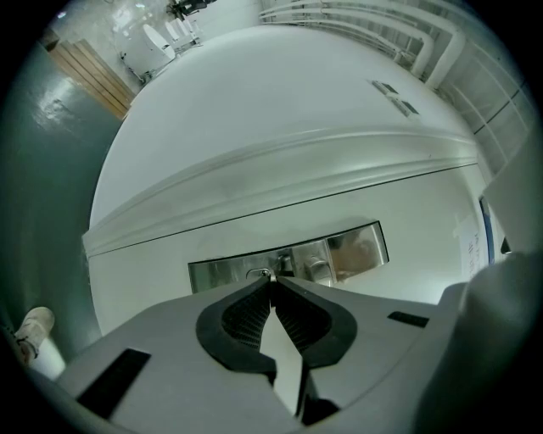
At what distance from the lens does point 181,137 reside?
252mm

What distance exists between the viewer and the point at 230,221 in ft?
0.659

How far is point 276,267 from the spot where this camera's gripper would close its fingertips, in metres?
0.062

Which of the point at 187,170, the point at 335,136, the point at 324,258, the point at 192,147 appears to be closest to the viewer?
the point at 324,258

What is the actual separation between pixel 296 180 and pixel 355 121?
203mm

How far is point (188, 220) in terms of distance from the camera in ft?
0.680

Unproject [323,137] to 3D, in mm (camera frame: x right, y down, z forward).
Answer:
(87, -130, 185)

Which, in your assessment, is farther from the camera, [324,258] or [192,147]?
[192,147]

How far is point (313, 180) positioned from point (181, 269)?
0.908 ft

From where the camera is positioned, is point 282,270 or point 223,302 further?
point 282,270

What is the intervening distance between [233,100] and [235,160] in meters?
0.192

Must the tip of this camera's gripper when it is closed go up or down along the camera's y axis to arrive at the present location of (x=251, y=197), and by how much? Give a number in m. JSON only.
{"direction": "up", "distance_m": 0.083}

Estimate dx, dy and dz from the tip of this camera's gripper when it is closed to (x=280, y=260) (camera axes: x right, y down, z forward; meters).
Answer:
(0.005, 0.008, 0.060)

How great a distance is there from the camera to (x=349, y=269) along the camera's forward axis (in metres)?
0.156

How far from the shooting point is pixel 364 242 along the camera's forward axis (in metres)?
0.160

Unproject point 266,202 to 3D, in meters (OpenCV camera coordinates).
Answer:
(-0.007, -0.021, 0.197)

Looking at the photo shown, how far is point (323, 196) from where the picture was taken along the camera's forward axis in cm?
19.2

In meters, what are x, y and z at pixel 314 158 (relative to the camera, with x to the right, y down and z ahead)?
(0.069, -0.091, 0.188)

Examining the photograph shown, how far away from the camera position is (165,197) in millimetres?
210

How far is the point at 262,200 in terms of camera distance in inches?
7.77

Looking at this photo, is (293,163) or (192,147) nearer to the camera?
(293,163)

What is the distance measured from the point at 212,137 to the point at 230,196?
0.523 feet

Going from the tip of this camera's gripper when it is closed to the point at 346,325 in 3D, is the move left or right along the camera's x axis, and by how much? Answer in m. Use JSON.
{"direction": "right", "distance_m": 0.025}

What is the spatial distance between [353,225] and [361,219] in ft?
0.063

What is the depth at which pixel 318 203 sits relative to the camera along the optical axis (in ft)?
0.624

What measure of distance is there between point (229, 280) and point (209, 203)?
5.06 inches

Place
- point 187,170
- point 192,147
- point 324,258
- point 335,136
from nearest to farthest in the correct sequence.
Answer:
point 324,258 < point 335,136 < point 187,170 < point 192,147
